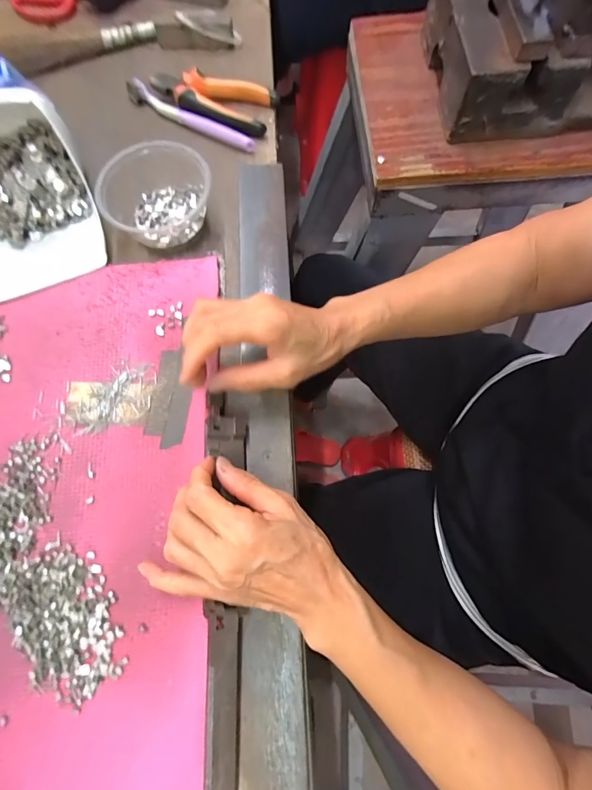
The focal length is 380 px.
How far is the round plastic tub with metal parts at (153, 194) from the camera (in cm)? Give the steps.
Opposite edges: (94, 194), (209, 194)
Physical size across the line of sight: about 11.6 cm
Apparent size = 209 - 94 = 115 px
Distance = focal length * physical size / apparent size = 380 * 11.6 / 115 = 38.3 cm
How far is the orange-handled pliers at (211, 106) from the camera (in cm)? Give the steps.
Opposite edges: (150, 79), (264, 137)
Physical size across the line of sight: about 15.0 cm
Apparent size = sqrt((264 - 150)^2 + (137 - 79)^2) = 128 px
Distance = focal length * physical size / apparent size = 380 * 15.0 / 128 = 44.5 cm
